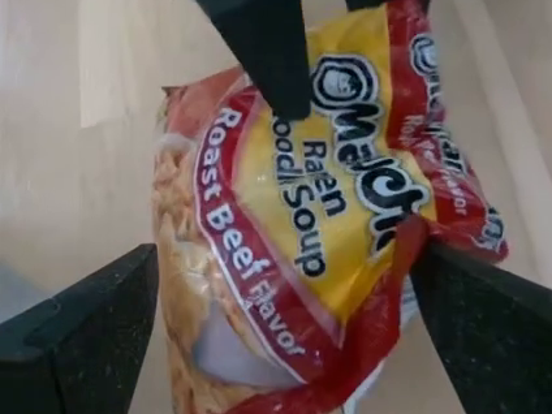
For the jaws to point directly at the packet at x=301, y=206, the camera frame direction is up.
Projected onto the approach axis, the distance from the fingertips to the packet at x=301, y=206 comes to 1 centimetre.
